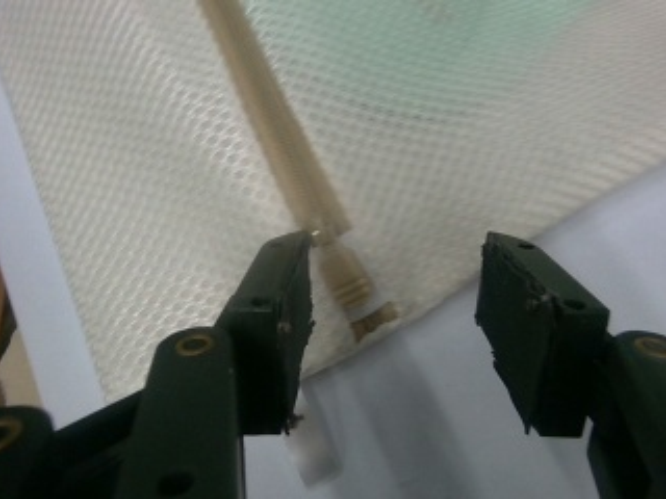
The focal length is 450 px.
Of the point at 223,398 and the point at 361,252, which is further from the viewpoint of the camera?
the point at 361,252

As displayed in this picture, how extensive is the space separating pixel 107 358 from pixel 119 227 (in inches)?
1.70

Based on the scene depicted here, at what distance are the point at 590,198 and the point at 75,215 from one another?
0.577 ft

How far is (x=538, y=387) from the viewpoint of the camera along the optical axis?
0.243 feet

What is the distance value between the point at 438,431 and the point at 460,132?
10.0cm

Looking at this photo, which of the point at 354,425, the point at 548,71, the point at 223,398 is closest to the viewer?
the point at 223,398

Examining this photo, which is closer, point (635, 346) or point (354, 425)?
point (635, 346)

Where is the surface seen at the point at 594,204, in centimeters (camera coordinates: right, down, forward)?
(9.1, -1.6, 15.3)

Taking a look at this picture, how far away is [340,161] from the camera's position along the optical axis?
0.509 ft

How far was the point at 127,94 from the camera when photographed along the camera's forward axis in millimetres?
169

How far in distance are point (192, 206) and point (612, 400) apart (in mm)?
132

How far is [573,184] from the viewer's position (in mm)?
152

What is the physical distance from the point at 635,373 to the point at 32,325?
0.538ft

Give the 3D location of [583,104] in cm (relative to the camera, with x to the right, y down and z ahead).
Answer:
(9.1, -5.3, 16.0)

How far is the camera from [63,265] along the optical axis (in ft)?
0.503

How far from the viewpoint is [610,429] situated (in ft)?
0.212

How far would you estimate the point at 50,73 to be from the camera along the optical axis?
17.4cm

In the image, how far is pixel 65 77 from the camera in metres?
0.173

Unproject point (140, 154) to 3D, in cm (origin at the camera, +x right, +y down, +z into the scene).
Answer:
(-6.8, -3.4, 16.2)

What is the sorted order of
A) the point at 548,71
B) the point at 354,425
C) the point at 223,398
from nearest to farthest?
the point at 223,398 → the point at 354,425 → the point at 548,71

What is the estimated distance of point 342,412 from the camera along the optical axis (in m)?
0.137

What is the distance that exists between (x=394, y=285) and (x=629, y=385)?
0.285 ft
